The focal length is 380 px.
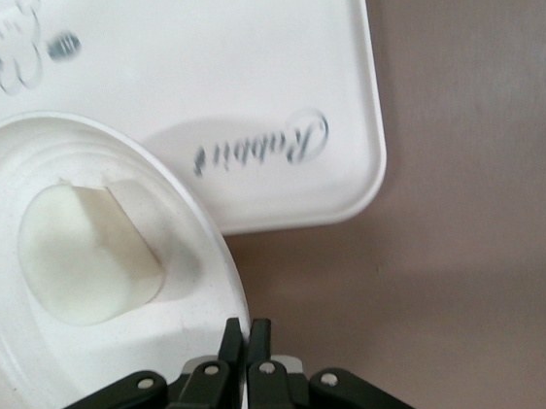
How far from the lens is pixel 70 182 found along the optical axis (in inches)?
6.71

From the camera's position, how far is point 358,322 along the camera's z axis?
0.22m

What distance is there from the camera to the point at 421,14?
194 mm

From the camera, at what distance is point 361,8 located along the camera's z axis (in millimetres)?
198

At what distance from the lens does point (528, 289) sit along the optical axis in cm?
19.1

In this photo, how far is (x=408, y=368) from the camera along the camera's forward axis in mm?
211

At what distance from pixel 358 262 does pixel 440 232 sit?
47mm

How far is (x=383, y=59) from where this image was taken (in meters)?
0.20

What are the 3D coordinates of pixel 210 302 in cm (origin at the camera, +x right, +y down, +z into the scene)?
(-2.8, 4.4, 16.7)

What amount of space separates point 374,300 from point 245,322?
9.5 cm

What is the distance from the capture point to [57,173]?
168 millimetres

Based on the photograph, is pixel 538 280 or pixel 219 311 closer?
pixel 219 311

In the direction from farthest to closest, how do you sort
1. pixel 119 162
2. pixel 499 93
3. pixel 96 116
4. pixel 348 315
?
pixel 96 116 > pixel 348 315 > pixel 499 93 > pixel 119 162

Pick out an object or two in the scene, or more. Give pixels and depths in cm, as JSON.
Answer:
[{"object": "bun", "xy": [85, 254], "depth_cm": 16.8}, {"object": "plate", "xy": [19, 356], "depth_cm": 20.0}]

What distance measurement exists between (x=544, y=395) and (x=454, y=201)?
0.360ft

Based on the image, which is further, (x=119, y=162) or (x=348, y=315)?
(x=348, y=315)

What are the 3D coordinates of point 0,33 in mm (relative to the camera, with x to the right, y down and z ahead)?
(-200, -126, 273)

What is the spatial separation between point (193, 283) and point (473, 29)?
185 millimetres
